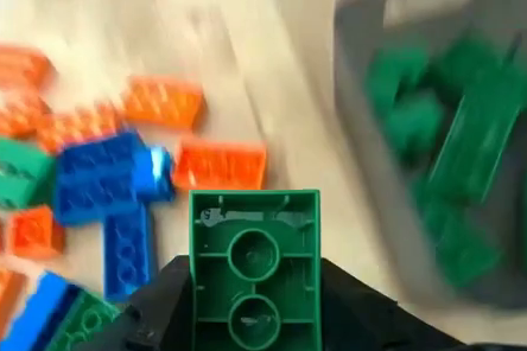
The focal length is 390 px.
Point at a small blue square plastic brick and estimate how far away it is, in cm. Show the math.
Position in the image: (151, 178)
Opposite edges: (153, 147), (153, 200)
Apparent size = 200 - 147 = 53 px
Physical size ~ 3.8 cm
Distance from the camera = focal length * physical size / apparent size = 390 * 3.8 / 53 = 28.0 cm
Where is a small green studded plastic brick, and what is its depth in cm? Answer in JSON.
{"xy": [253, 227], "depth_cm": 9.9}
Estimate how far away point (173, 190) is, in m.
0.289
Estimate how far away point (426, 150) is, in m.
0.249
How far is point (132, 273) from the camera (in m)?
0.262
